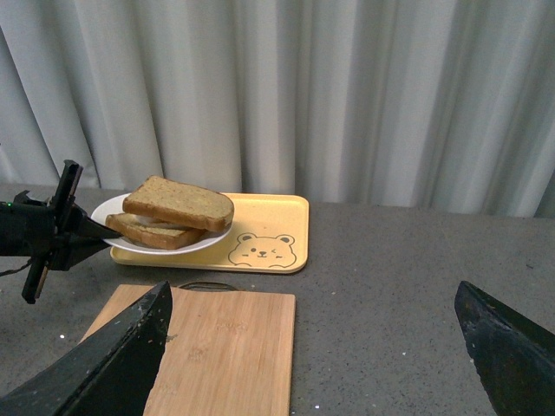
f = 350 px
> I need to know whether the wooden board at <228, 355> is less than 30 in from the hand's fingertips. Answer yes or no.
yes
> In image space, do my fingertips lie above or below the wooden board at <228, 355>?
above
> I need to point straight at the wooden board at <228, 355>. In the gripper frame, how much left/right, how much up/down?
2.4 in to the left and 9.8 in down
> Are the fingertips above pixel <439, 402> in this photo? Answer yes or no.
yes
